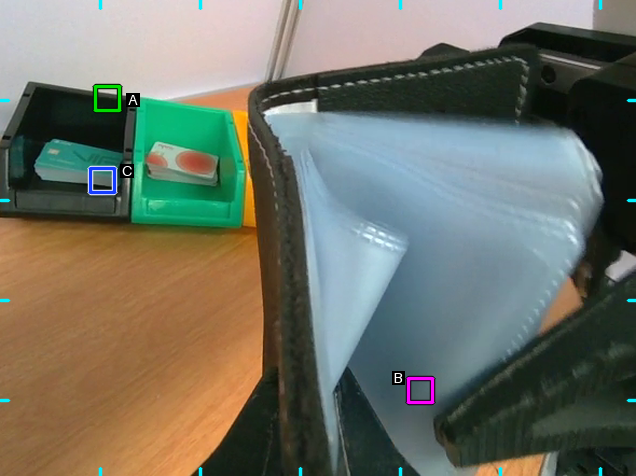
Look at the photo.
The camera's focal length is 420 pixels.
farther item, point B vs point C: Point C.
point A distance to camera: 51 cm.
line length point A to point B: 54 cm.
